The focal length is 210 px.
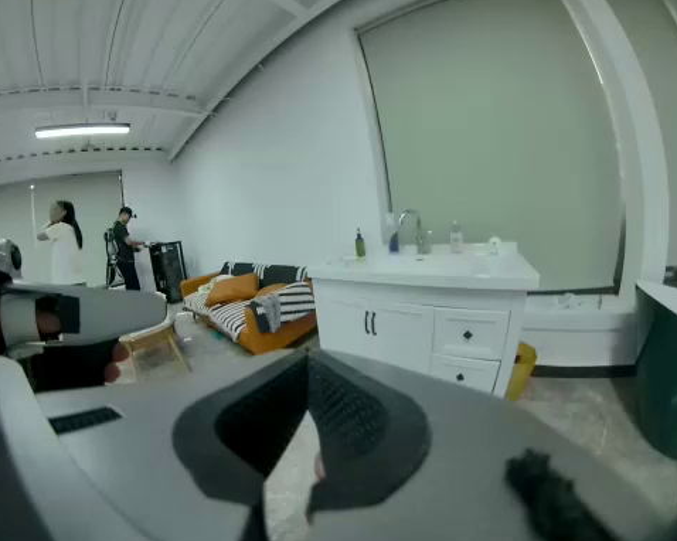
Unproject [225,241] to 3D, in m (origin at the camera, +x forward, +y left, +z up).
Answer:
(2.571, 1.495, 0.366)

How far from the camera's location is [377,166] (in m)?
1.35

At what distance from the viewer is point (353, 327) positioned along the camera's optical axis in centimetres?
111.2

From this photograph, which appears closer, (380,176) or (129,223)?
(380,176)

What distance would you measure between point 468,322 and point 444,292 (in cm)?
15.6

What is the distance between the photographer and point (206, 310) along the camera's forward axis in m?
1.77

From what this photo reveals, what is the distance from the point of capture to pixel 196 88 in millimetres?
1712

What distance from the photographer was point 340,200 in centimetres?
150.3

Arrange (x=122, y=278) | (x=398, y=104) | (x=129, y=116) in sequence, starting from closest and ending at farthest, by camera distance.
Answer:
(x=398, y=104) → (x=129, y=116) → (x=122, y=278)

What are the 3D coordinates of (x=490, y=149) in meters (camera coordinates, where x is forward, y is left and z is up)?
(1.039, -0.944, 0.695)

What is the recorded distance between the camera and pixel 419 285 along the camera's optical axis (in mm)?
846

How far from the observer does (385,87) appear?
1225mm

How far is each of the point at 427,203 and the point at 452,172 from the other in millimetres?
260

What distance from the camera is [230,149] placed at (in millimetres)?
2113

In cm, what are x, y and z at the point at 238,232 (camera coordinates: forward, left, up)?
(235.3, 119.8, 43.8)

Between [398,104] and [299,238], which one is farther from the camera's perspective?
[299,238]

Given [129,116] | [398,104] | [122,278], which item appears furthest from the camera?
[122,278]

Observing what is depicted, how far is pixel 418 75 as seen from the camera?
1.09 m

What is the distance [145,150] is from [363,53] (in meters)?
4.13

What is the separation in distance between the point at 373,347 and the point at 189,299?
2125 millimetres

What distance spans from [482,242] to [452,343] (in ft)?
2.40

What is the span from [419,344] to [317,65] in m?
2.07

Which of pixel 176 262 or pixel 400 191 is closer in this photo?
pixel 400 191
